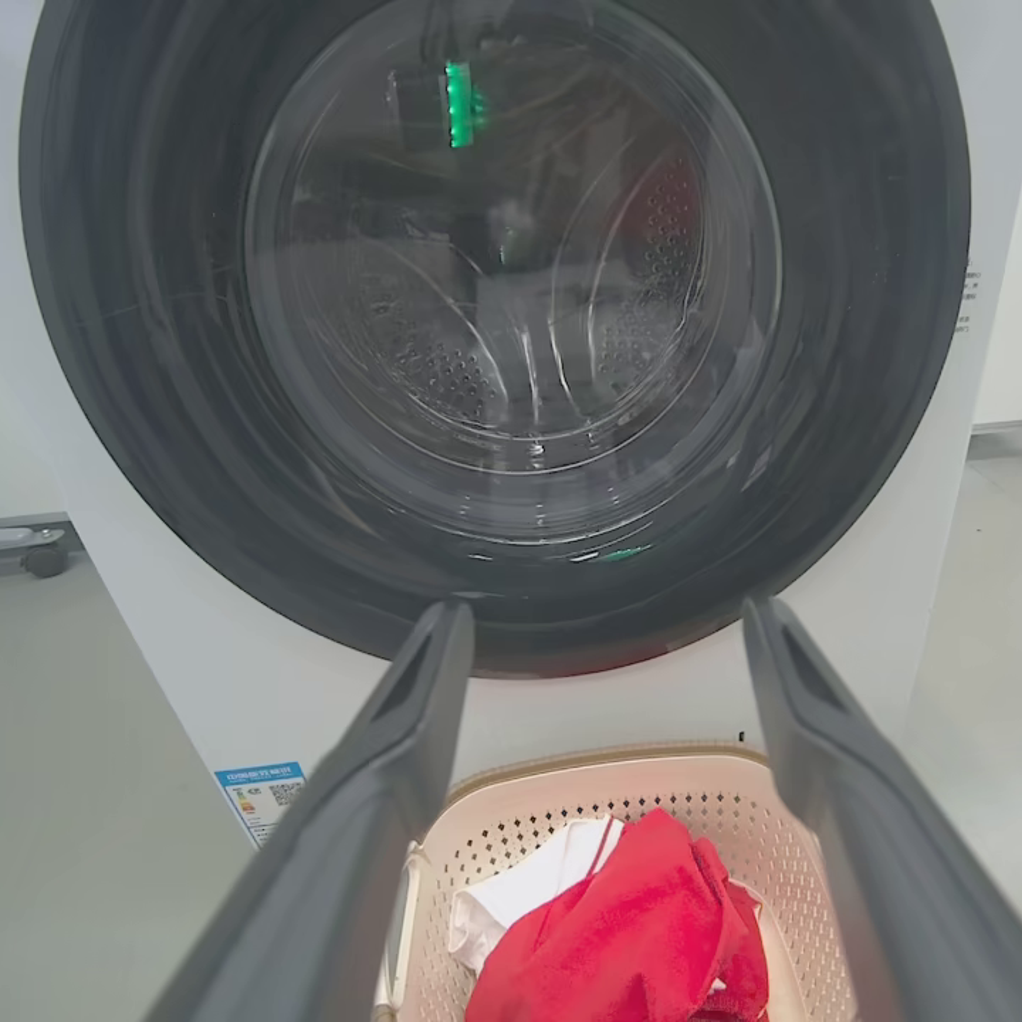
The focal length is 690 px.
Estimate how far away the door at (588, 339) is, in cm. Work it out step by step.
Actual size ~ 45.1 cm
Opposite edges: (50, 339), (948, 339)
Apparent size = 948 - 50 = 898 px
Distance from the camera = focal length * actual size / apparent size = 690 * 45.1 / 898 = 34.7 cm
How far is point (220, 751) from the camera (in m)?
0.50
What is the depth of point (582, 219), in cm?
38.9
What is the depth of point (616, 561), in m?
0.42
